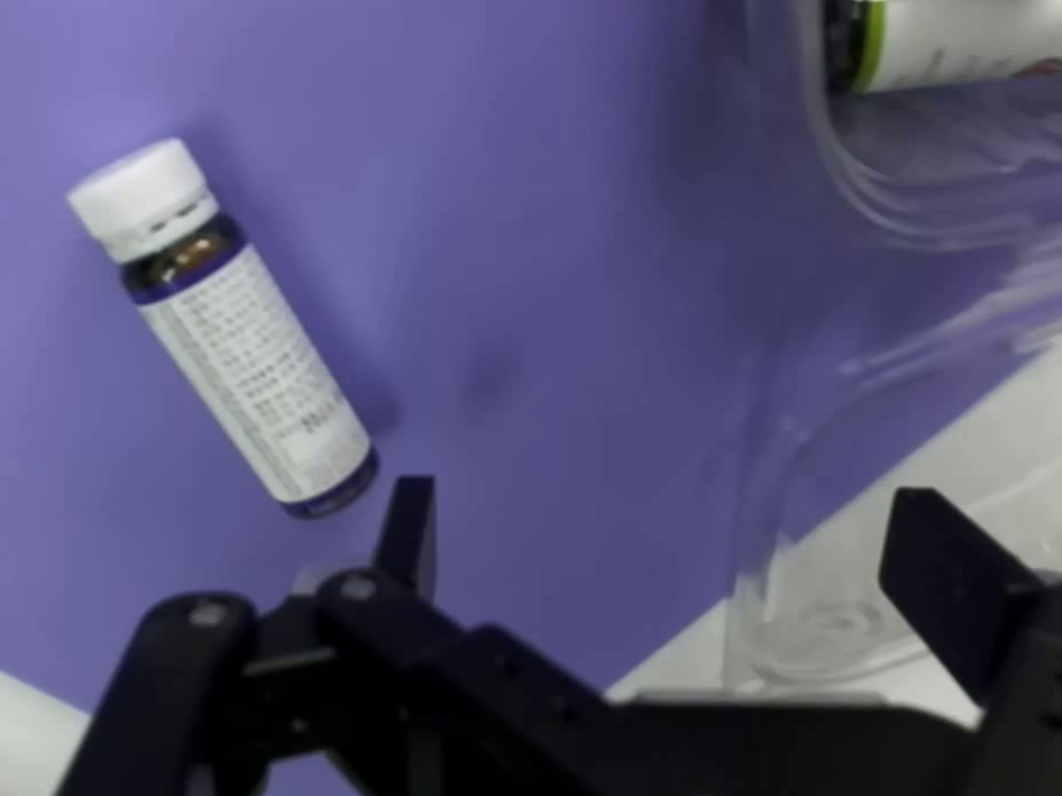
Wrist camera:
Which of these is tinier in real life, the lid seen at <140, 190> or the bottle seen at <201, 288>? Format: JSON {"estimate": "lid"}
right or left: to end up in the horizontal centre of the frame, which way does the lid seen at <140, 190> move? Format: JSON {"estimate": "right"}
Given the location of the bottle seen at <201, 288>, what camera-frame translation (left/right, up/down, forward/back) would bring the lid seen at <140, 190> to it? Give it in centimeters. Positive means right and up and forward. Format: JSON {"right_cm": 0.8, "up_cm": -1.6, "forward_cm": 0.7}
